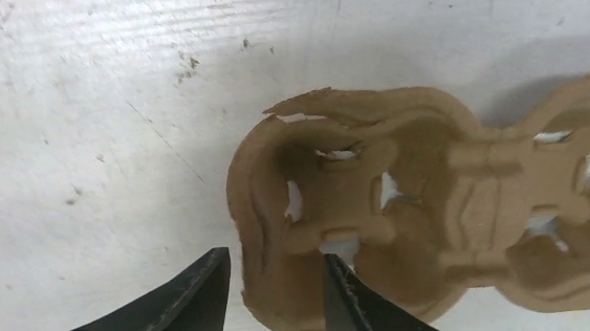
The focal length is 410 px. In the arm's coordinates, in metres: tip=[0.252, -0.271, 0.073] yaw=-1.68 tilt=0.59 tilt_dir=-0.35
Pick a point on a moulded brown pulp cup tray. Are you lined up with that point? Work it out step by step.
Moulded brown pulp cup tray: pixel (427, 218)
Going straight down, the gripper lands at: (271, 247)
Error right in the image ≈ 0.071 m
Error up in the image ≈ 0.004 m
Image right, in the arm's axes = (cos(yaw), sin(yaw)) = (cos(-1.68), sin(-1.68)) = (-0.109, -0.994)
Image up, in the arm's axes = (-sin(yaw), cos(yaw)) = (0.994, -0.109)
Move = error right × image right + error up × image up = 0.071 × (-0.109, -0.994) + 0.004 × (0.994, -0.109) = (-0.004, -0.071) m
Goal = tip + move = (0.252, -0.271) + (-0.004, -0.071) = (0.248, -0.342) m
Length of the move = √((-0.004)² + (-0.071)²) = 0.071 m
Lined up (within 0.02 m)? 0.071 ≥ 0.02, so no
